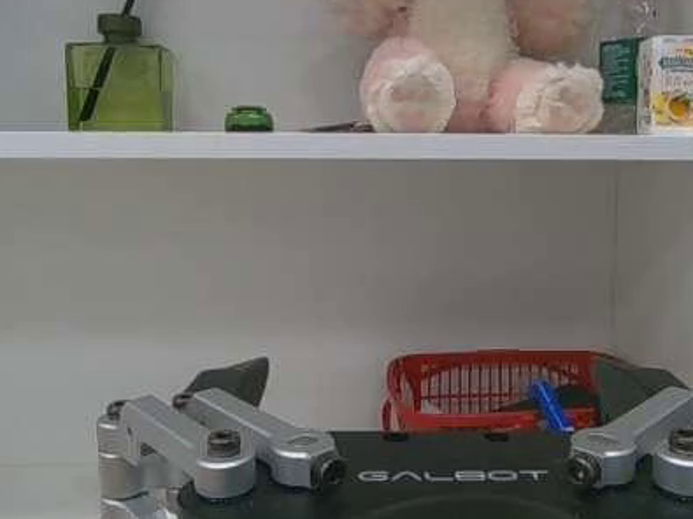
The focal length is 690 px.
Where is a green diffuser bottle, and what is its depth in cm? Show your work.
Pixel: (121, 76)
Edges: (67, 72), (172, 72)
Size in the image = 172 − 67 = 105 px
Real size ≈ 9.8 cm
Distance from the camera = focal length × real size / size in the image = 690 × 9.8 / 105 = 64.4 cm
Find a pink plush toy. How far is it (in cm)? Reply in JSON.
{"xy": [465, 28], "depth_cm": 59.8}
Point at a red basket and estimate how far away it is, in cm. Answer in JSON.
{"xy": [465, 388], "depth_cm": 74.8}
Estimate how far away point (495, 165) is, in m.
0.739
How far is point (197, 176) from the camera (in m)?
0.714
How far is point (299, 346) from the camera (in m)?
0.740
